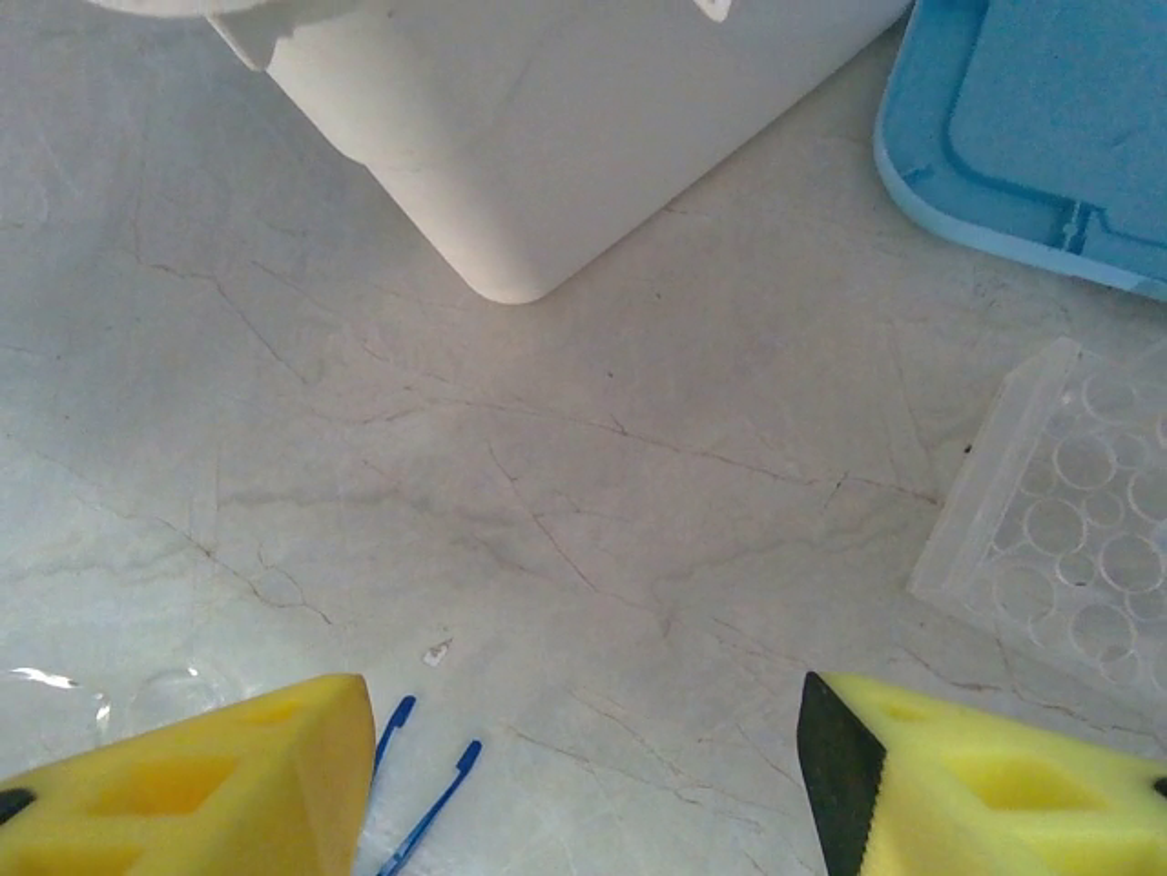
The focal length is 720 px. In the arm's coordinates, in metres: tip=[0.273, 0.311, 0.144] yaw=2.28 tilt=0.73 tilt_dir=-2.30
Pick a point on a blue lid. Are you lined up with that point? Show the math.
Blue lid: at (1023, 128)
Spot straight below the gripper: (634, 665)
Gap right in the image: about 0.131 m
Gap up in the image: about 0.165 m
Image right, in the arm's axes = (cos(yaw), sin(yaw)) = (cos(2.28), sin(2.28)) = (-0.651, 0.759)
Image up, in the arm's axes = (-sin(yaw), cos(yaw)) = (-0.759, -0.651)
Move = gap right * image right + gap up * image up = 0.131 * (-0.651, 0.759) + 0.165 * (-0.759, -0.651) = (-0.211, -0.008) m
Goal = tip + move = (0.273, 0.311) + (-0.211, -0.008) = (0.062, 0.303) m
Distance to move = sqrt((-0.211)^2 + (-0.008)^2) = 0.211 m
Lined up (within 0.02 m)? 0.211 >= 0.02, so no
